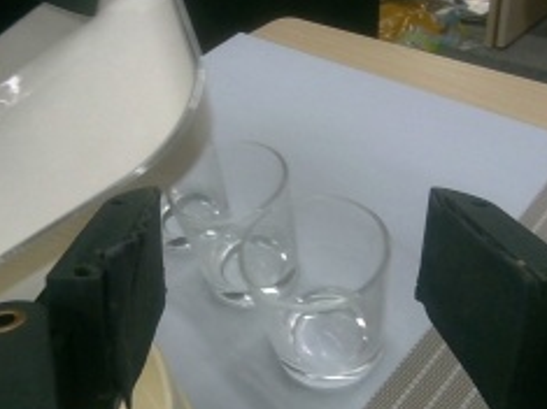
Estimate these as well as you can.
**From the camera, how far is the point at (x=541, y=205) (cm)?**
The point at (x=541, y=205) sits about 35.3 cm away.

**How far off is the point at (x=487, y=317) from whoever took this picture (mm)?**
Roughly 79 mm.

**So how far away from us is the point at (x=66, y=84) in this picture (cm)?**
It's 24.3 cm away.

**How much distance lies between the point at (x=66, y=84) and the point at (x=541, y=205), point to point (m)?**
About 0.310 m.

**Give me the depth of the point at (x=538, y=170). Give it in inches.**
I'd estimate 14.9 in.

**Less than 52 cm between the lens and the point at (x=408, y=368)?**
Yes.

